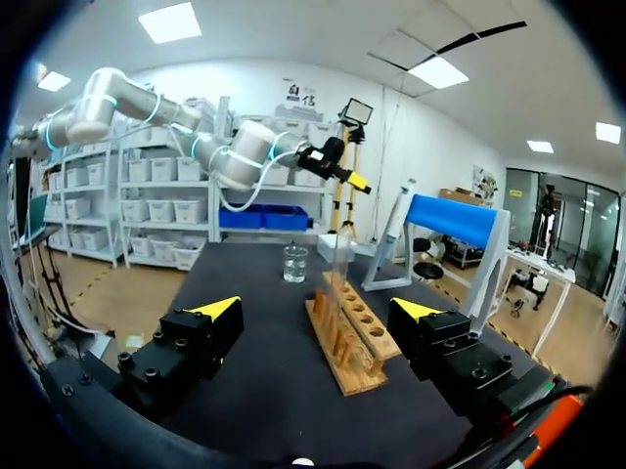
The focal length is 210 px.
Need depth of the spot at (184, 191) from the camera. 6.6 ft
please estimate depth for the spot at (445, 210) 1.2 ft
How far does the camera sit from the spot at (140, 248)? 5.4 ft
